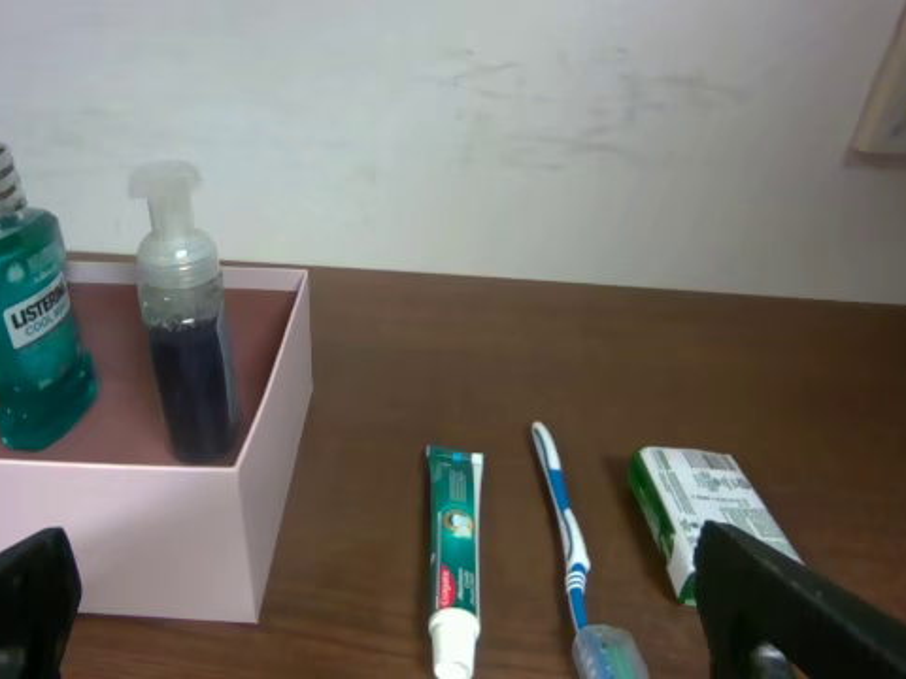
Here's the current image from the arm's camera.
Q: If a sheet slid horizontally across the camera's lens and covered the toothpaste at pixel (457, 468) before the teal Listerine mouthwash bottle at pixel (4, 253), which side did it come in from, right or left? Answer in JSON.
A: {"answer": "right"}
Q: Reading the photo right to left like a line of Arabic text, do you come to the teal Listerine mouthwash bottle at pixel (4, 253) after or before the photo's centre? Answer in JSON.
A: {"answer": "after"}
Q: Someone who gets it wrong says the toothpaste is on which side of the gripper in the camera view, left or right? Answer in JSON.
A: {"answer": "left"}
